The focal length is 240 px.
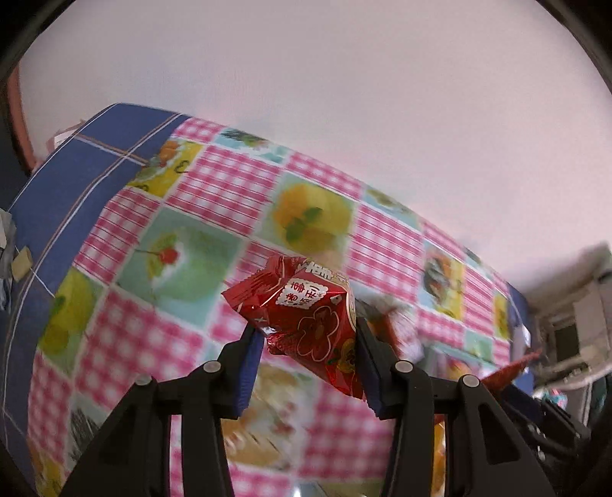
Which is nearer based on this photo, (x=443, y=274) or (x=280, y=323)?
(x=280, y=323)

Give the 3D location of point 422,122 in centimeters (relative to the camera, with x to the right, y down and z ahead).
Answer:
(15.7, -18.7, 24.5)

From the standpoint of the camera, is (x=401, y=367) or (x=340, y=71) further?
(x=340, y=71)

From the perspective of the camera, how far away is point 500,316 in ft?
1.291

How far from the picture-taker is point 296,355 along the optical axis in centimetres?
10.2

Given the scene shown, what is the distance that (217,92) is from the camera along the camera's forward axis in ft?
0.878

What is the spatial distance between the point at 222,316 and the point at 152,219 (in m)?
0.147

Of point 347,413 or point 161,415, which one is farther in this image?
point 347,413

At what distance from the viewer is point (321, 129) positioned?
0.291 m

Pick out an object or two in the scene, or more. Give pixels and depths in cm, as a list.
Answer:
- white label [305, 294]: 10.0 cm

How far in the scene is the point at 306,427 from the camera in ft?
0.637

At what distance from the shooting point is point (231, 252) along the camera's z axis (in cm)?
25.4

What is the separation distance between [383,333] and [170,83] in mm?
499

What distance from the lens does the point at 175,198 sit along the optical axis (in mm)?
258

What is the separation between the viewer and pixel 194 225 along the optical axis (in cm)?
25.2

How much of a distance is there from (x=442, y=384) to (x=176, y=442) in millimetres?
226

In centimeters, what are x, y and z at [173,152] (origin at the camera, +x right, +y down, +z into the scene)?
(-19.9, -16.6, 28.6)

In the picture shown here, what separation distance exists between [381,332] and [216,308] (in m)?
0.194
